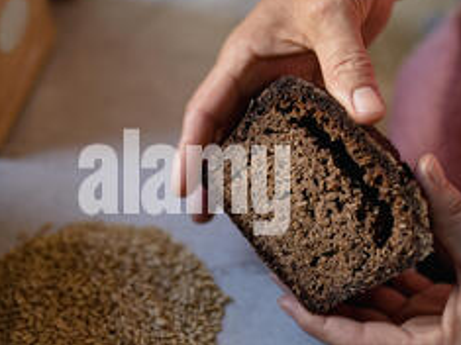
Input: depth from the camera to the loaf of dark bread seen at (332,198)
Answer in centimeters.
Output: approx. 38.3 centimeters
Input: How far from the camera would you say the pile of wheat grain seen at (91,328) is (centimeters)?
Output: approx. 43.8 centimeters
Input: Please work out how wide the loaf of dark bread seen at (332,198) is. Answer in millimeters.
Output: approx. 98 millimeters
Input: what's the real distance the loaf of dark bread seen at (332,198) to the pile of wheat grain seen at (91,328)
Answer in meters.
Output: approx. 0.172 meters
